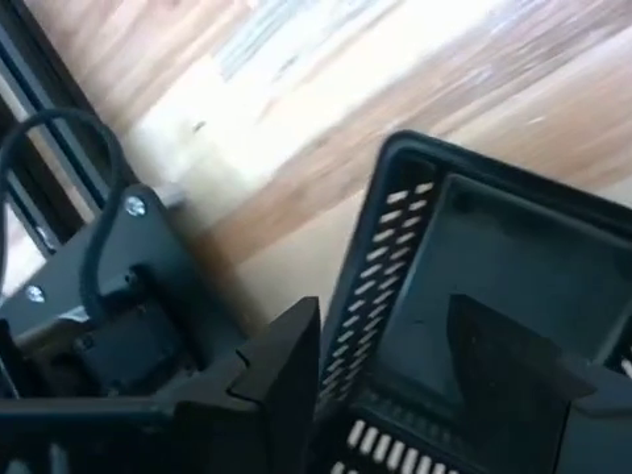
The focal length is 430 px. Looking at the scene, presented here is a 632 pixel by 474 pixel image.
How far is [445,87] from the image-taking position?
0.519ft

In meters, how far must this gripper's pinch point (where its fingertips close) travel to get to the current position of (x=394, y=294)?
0.077

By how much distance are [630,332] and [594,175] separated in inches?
2.42

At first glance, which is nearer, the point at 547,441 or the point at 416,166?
the point at 547,441

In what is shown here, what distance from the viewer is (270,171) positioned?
7.84 inches

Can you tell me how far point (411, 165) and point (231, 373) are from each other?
8.4 centimetres

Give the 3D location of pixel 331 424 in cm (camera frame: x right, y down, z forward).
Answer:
(0.7, 8.9, 20.0)

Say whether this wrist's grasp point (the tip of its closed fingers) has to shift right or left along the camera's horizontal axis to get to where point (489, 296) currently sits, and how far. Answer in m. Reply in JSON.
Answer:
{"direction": "right", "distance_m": 0.055}

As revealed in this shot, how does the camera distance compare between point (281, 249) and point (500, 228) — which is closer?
point (500, 228)

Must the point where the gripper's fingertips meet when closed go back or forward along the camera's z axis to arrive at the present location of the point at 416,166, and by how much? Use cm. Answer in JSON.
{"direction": "forward", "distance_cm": 2.1}

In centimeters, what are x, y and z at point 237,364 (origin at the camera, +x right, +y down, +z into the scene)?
(-1.3, 2.1, 7.0)

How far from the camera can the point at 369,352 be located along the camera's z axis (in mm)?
195

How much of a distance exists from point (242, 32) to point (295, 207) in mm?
78

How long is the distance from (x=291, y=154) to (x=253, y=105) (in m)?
0.028

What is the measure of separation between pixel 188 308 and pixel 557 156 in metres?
0.174

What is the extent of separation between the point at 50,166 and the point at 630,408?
280 mm

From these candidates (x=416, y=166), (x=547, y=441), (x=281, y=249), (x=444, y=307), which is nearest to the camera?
(x=547, y=441)

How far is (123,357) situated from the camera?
0.587 ft

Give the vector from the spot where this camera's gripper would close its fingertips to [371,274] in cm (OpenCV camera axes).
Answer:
(0.3, -0.7, 4.1)

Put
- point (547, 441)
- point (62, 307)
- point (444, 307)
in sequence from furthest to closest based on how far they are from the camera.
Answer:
1. point (62, 307)
2. point (444, 307)
3. point (547, 441)

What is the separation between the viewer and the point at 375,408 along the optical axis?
210mm

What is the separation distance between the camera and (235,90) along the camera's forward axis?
7.67 inches

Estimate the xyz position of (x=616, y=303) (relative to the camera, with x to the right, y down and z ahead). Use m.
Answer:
(0.113, 0.025, 0.152)

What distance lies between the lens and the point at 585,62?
0.138 m

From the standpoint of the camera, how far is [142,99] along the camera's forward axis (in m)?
0.217

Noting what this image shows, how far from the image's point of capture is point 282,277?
8.42 inches
